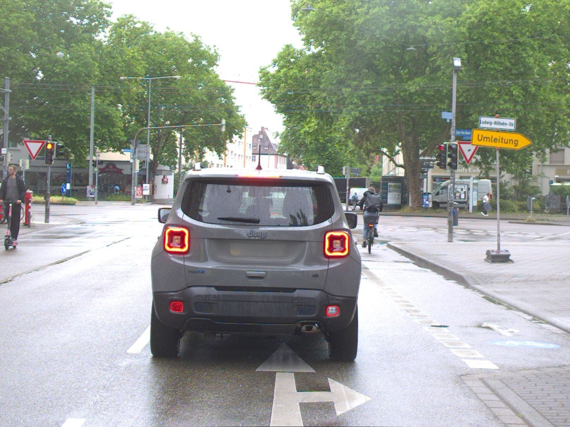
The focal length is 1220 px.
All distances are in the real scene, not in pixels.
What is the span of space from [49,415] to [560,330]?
24.7 feet

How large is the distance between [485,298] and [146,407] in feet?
34.8

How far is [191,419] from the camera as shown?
8052mm

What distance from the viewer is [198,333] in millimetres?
9952

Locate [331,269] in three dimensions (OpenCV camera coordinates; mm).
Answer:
(376, 450, 9904)

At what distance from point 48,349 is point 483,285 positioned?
10529 mm

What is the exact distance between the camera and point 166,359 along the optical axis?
10080 mm

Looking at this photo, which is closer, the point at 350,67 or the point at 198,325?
the point at 198,325

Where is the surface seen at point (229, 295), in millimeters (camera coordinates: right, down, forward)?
(-450, 656, 9874)

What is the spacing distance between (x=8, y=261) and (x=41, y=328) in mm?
11820

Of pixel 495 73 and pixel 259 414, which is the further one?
pixel 495 73

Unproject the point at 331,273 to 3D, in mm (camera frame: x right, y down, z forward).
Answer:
(378, 483, 9902)

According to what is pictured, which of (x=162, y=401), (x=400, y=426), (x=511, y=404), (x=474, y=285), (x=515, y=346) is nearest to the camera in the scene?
(x=400, y=426)

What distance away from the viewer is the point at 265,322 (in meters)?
9.81

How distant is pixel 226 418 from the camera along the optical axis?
26.4ft

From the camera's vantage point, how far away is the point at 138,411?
828 cm

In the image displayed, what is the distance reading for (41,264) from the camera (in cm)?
2313

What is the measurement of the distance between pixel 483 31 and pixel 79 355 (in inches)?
2710

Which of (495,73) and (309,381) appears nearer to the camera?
(309,381)

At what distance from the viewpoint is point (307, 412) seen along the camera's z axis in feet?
27.7

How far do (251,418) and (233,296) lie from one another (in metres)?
1.80

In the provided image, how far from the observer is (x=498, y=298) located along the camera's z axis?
18.4m

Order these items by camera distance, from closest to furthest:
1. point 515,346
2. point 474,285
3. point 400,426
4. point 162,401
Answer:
point 400,426
point 162,401
point 515,346
point 474,285
